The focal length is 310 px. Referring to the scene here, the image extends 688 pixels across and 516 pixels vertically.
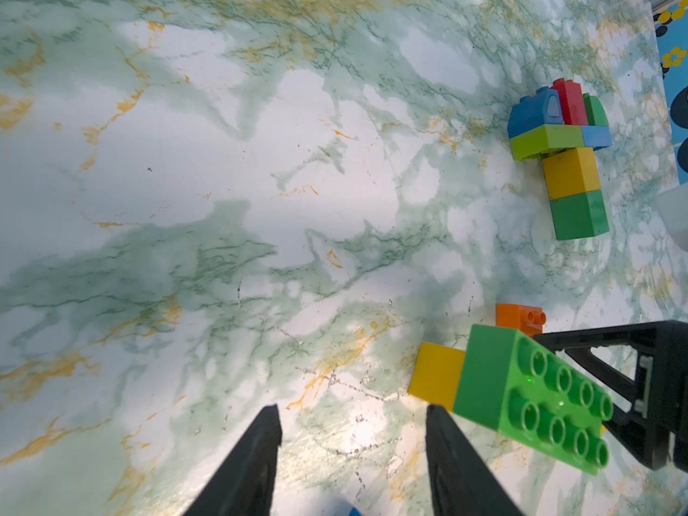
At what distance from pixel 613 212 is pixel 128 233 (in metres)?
0.48

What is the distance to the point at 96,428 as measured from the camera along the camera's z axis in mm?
126

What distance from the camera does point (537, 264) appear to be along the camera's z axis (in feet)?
0.93

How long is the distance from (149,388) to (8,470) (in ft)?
0.15

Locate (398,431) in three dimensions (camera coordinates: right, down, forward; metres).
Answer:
(0.034, 0.099, 0.196)

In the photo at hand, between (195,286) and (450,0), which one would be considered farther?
(450,0)

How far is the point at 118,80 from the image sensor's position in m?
0.14

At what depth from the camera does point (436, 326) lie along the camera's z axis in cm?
21.8

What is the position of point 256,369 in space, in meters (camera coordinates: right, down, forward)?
(-0.043, 0.051, 0.157)

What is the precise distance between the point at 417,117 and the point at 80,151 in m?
0.20

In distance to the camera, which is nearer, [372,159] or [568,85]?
[372,159]

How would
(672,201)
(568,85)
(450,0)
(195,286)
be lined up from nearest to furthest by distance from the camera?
(195,286)
(672,201)
(450,0)
(568,85)

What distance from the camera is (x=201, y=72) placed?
0.15 metres

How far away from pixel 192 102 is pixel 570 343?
251 millimetres

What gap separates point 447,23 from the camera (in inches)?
9.76

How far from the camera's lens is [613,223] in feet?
1.21

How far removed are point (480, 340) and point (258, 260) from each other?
0.11 meters

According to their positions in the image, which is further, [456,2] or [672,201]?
[456,2]

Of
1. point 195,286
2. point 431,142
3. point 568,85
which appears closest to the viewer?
point 195,286

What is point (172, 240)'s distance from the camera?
14.2 cm

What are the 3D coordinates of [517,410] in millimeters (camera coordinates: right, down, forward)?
(57, 46, 104)

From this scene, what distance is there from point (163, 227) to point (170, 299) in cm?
3.0

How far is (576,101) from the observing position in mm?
282
